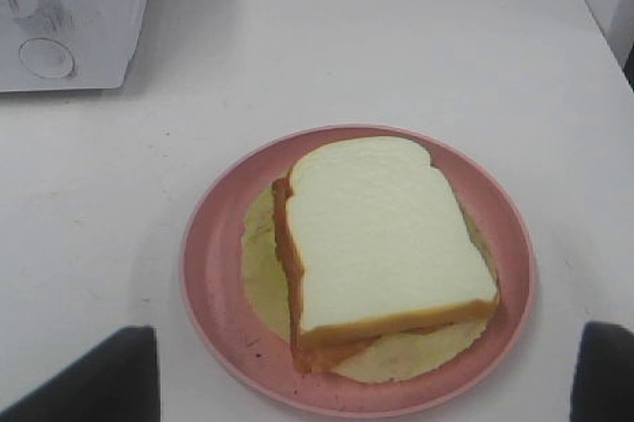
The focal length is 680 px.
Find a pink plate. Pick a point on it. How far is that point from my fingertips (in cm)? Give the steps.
Where the fingertips would meet: pixel (368, 374), depth: about 12.0 cm
Pink plate: pixel (248, 349), depth: about 38.0 cm
Ahead = object depth - fingertip depth = 38.0 - 12.0 = 26.0 cm
Right of the fingertips: about -6.7 cm
Down from the fingertips: about 5.3 cm
Distance = sqrt(ahead^2 + right^2 + down^2) = sqrt(26.0^2 + (-6.7)^2 + 5.3^2) = 27.4 cm
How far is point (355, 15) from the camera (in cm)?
60.3
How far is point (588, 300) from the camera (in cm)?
41.4
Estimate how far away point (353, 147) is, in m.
0.42
